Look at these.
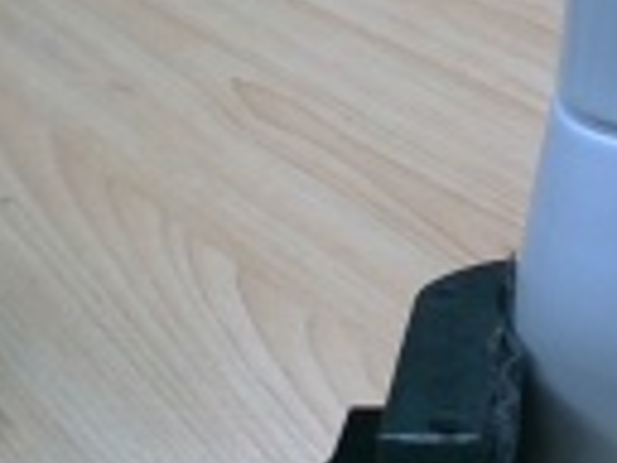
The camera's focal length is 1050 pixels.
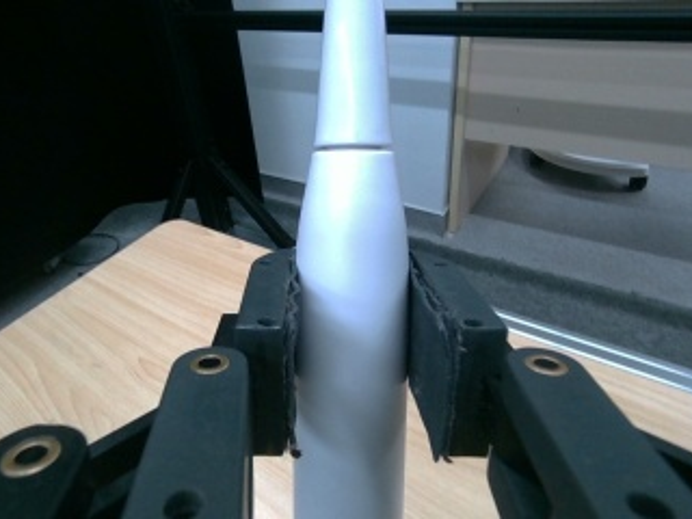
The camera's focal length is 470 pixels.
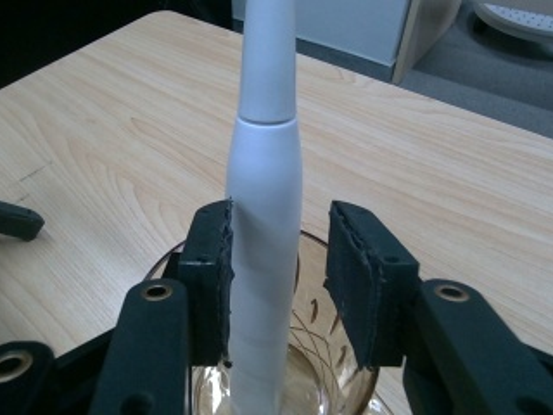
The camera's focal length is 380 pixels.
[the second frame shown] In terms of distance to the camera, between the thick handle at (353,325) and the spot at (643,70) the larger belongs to the spot at (643,70).
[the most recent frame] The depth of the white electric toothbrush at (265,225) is 9 cm.
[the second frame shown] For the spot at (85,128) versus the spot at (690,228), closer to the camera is the spot at (85,128).
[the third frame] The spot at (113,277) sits 23 cm from the camera.
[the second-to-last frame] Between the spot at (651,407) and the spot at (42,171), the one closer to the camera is the spot at (651,407).
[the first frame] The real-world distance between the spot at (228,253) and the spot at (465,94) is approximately 9 cm.
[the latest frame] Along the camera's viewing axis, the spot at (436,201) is 28 cm out.
